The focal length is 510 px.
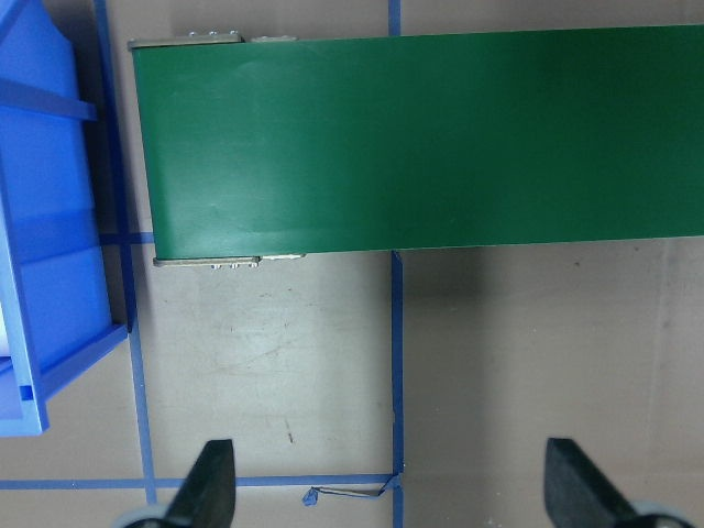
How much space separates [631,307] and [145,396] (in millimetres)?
453

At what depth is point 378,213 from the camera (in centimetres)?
37.6

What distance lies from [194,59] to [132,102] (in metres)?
0.103

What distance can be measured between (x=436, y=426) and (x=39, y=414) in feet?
1.063

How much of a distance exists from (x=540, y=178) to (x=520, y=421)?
0.238m

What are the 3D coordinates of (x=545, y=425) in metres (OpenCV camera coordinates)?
(0.179, 0.150, 0.481)

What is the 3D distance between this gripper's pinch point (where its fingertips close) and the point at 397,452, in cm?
34.8

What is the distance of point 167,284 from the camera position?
45.6 cm

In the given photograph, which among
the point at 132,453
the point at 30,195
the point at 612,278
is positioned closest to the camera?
the point at 30,195

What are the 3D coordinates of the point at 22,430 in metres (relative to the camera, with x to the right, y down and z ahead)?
(-0.216, 0.107, 0.330)

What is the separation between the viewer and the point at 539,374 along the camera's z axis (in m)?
0.472

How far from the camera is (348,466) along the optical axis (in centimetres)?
48.8

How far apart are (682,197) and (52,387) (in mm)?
468

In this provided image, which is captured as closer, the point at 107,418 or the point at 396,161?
the point at 396,161

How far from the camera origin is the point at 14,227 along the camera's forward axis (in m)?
0.328

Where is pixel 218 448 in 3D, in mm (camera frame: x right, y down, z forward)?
(-37, 49, 138)

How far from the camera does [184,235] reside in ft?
1.243

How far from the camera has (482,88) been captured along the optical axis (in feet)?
1.186

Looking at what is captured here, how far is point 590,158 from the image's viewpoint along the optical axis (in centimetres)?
37.0

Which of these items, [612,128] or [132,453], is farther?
[132,453]

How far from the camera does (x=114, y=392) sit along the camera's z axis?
0.474 meters

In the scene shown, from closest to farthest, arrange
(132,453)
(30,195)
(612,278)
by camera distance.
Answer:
1. (30,195)
2. (612,278)
3. (132,453)

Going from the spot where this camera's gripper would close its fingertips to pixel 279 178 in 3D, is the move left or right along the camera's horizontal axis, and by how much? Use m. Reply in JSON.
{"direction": "left", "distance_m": 0.067}

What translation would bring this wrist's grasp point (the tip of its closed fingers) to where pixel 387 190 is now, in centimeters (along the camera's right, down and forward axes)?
(1.2, -11.3, 21.3)

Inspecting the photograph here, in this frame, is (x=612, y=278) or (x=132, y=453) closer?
(x=612, y=278)

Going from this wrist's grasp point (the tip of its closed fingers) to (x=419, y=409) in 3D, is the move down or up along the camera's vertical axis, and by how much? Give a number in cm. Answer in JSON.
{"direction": "down", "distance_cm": 7.7}

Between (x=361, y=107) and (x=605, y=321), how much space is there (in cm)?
29.4
